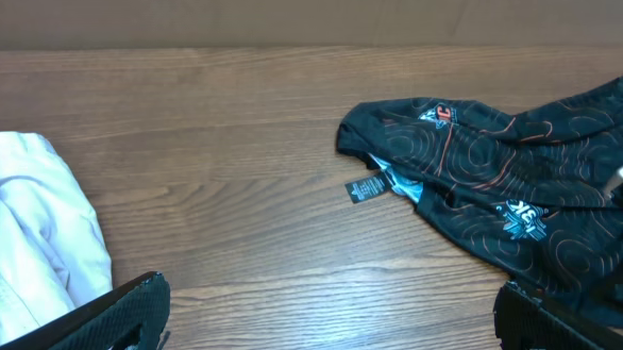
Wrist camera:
Left/right offset of the garment at column 51, row 257 with respect to the end effector? Answer in a sentence. Answer: The off-center distance of the garment at column 51, row 257 from the gripper centerline is 0.254 m left.
Camera-to-garment at column 51, row 257 range? Answer in a sentence. Answer: Seen from the camera, the garment at column 51, row 257 lies at a depth of 0.306 m.
